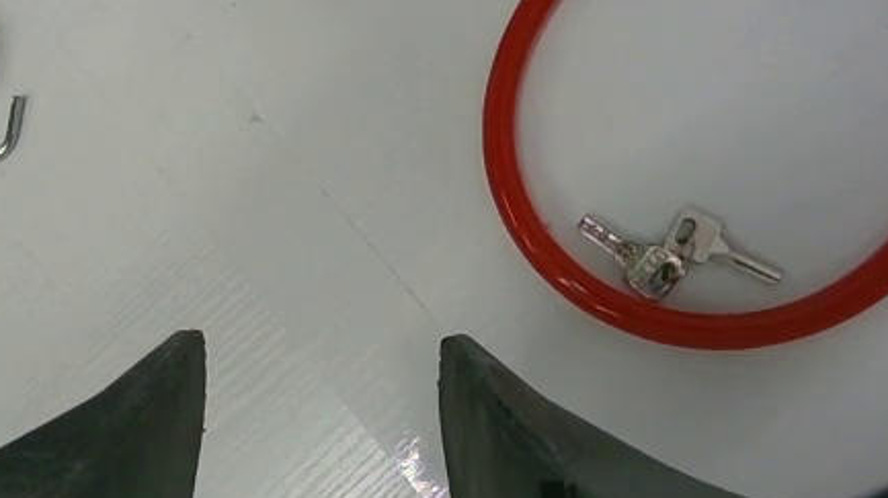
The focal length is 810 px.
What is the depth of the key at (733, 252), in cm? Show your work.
True span ~ 3.8 cm
Edge pixels: (674, 227), (779, 272)
Apparent span = sqrt((779 - 674)**2 + (272 - 227)**2) = 114 px
Distance from the camera = focal length * true span / apparent span = 810 * 3.8 / 114 = 27.0 cm
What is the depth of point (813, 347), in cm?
27.5
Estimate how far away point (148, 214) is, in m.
0.348
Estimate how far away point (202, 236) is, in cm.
34.0
